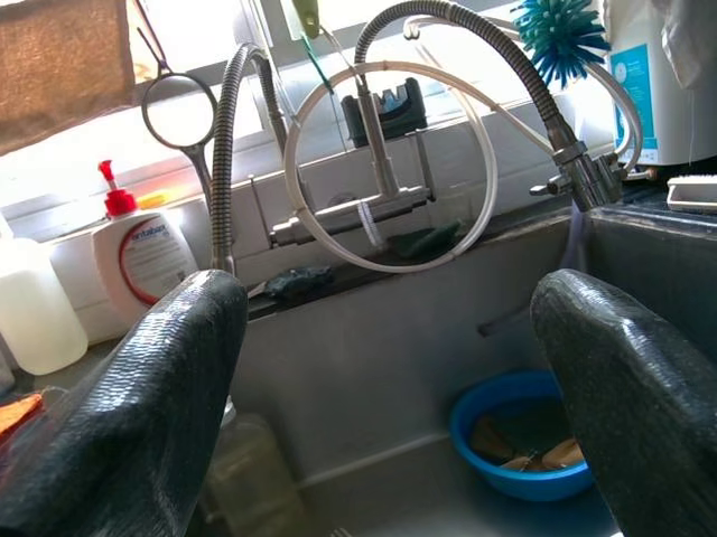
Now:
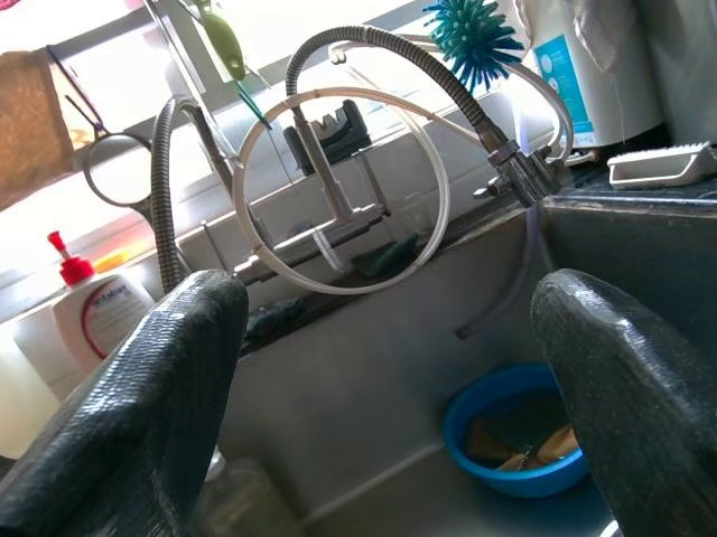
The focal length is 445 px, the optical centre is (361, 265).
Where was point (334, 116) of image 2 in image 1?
[394, 93]
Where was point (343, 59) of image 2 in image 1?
[416, 35]
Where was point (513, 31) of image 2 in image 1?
[603, 30]
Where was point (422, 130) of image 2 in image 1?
[480, 121]
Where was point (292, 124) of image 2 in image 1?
[353, 93]
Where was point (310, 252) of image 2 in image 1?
[351, 223]
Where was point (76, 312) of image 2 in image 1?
[115, 244]
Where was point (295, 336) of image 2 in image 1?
[321, 303]
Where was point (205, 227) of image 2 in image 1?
[252, 181]
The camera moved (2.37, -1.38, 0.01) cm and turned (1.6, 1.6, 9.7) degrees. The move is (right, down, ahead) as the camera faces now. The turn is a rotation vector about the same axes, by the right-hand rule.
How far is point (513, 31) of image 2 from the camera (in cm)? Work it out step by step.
Match in image 1: (603, 30)
Lens distortion: small
Corrected for the turn = (603, 30) rotated by (-1.6, -1.6, -9.7) degrees = (543, 13)
Shift in x = 543 − 513 = 30 px
Pixels from centre = 543 − 361 = 182 px
Depth = (focal length × move right − pixels from centre × move ahead) / shift = (445 × 2.37 − 182 × 0.01) / 30 = (1054.65 − 1.82) / 30 = 1052.83 / 30 = 35.1 cm
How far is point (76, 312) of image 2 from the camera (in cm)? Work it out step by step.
Match in image 1: (115, 244)
Lens distortion: small
Corrected for the turn = (115, 244) rotated by (-1.6, -1.6, -9.7) degrees = (100, 300)
Shift in x = 100 − 76 = 24 px
Pixels from centre = 100 − 361 = -261 px
Depth = (focal length × move right − pixels from centre × move ahead) / shift = (445 × 2.37 − (-261) × 0.01) / 24 = (1054.65 − (-2.61)) / 24 = 1057.26 / 24 = 44.1 cm
